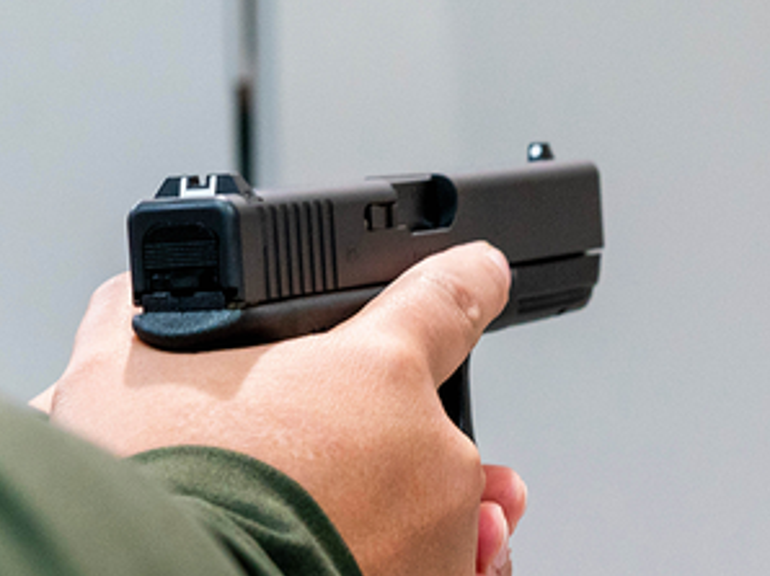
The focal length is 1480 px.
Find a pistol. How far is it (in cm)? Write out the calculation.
Position in the image: (355, 251)
Opposite edges: (133, 272), (598, 226)
Apparent span = √((598 − 133)² + (272 − 226)²) = 467 px
True span ≈ 14.5 cm
Depth = focal length × true span ÷ apparent span = 1480 × 14.5 ÷ 467 = 46.0 cm
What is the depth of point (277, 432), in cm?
38.1
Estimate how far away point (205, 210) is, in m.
0.424
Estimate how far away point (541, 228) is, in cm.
58.8
